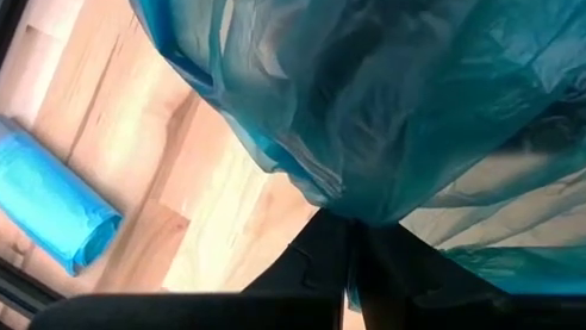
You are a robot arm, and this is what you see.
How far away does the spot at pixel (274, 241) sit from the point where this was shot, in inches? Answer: Close to 13 inches.
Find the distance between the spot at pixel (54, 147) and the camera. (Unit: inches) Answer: The spot at pixel (54, 147) sits about 14 inches away.
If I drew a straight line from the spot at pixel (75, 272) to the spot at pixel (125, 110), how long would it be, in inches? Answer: ~6 inches
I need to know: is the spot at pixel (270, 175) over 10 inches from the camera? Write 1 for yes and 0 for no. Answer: 1
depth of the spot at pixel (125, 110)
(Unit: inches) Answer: 14 inches, roughly.
